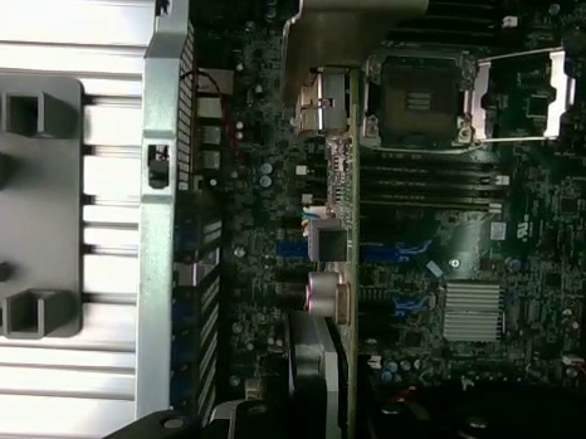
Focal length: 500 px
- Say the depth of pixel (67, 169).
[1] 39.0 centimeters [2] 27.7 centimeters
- 1
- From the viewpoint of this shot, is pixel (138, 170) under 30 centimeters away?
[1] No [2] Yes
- 1
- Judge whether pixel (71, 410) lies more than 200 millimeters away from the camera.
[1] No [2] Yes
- 2
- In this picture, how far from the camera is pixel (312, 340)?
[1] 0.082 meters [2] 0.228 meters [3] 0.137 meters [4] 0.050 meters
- 3
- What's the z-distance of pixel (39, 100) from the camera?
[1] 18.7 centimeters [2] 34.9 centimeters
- 2
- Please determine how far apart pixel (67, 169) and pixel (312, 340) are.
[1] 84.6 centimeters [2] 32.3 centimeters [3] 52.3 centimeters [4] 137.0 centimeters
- 2
